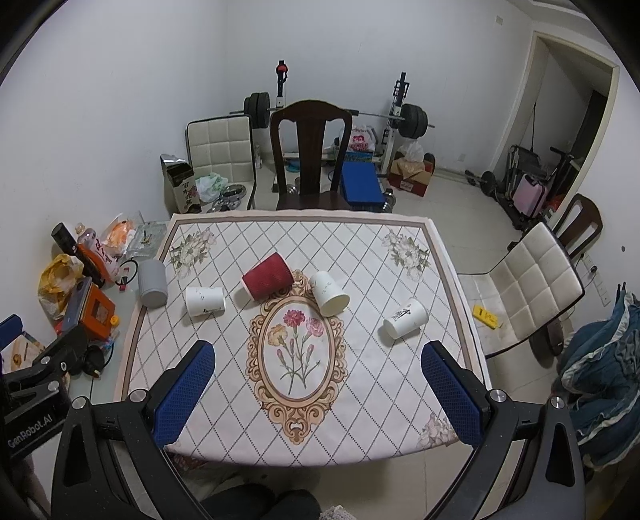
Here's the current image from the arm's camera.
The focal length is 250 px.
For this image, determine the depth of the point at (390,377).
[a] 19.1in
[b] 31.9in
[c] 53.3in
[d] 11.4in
a

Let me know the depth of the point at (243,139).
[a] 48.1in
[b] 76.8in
a

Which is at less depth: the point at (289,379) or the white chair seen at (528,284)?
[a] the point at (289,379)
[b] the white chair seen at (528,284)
a

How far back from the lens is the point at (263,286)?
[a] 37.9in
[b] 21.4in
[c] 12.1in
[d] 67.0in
b

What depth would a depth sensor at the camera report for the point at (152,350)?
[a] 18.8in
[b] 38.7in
a

